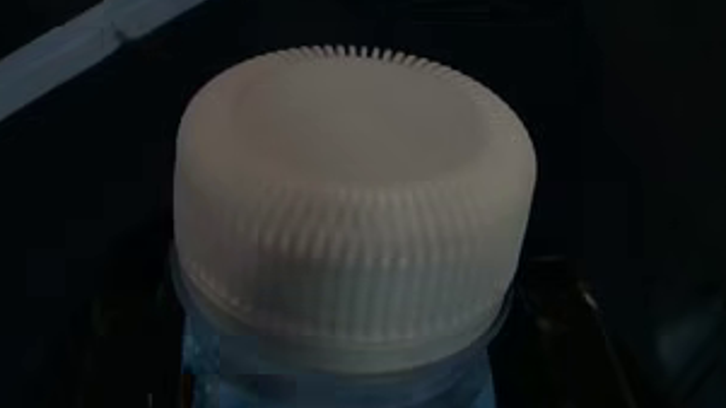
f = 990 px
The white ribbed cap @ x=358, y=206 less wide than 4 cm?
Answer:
Yes.
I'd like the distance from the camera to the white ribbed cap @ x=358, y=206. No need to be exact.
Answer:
About 3 in.
